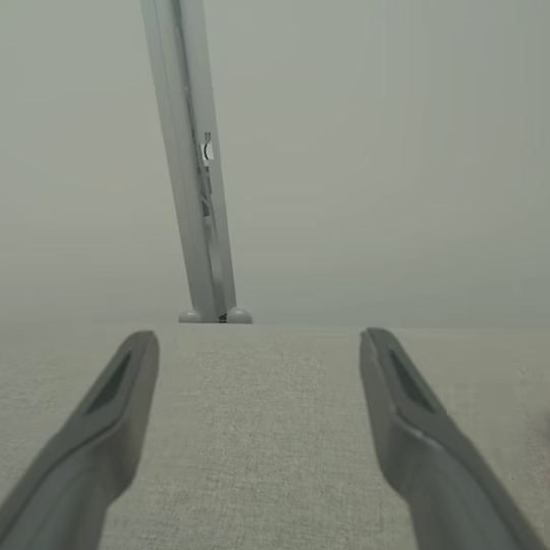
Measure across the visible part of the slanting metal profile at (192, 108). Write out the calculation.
Real span ≈ 7.5 cm
Opposite edges: (159, 113), (214, 106)
Span in pixels = √((214 − 159)² + (113 − 106)²) = 55 px
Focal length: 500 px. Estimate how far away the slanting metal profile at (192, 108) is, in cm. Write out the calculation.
Depth = focal length × real span / span in pixels = 500 × 7.5 / 55 = 68.2 cm
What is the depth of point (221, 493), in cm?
25.7
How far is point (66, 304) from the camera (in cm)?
81.5
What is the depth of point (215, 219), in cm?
71.6
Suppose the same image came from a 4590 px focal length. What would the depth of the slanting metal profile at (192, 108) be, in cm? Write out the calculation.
Depth = focal length × real span / span in pixels = 4590 × 7.5 / 55 = 625.9 cm
